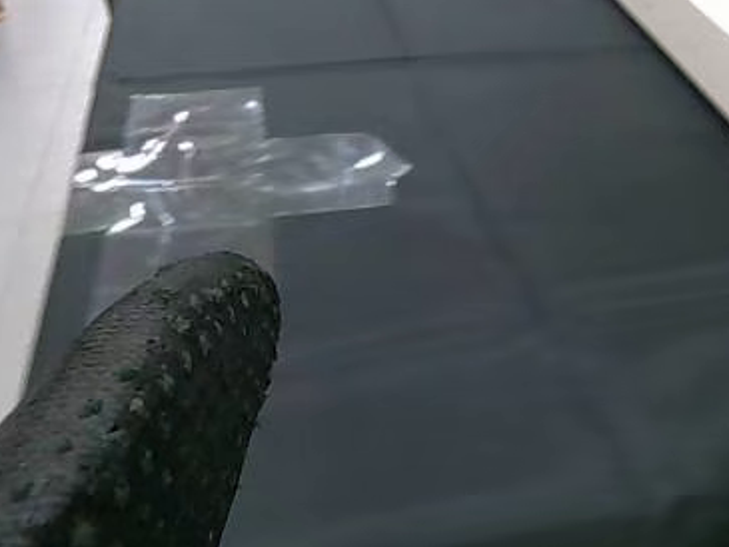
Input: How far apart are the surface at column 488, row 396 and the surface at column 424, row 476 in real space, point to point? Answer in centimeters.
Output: 3.3 cm
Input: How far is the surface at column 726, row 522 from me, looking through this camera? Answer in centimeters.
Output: 20.5 cm
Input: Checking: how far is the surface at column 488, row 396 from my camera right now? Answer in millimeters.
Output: 238 mm
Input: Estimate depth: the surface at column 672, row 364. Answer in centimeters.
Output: 24.3 cm
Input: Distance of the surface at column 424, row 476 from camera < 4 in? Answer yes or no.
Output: no
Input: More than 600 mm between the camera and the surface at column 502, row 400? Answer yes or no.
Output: no
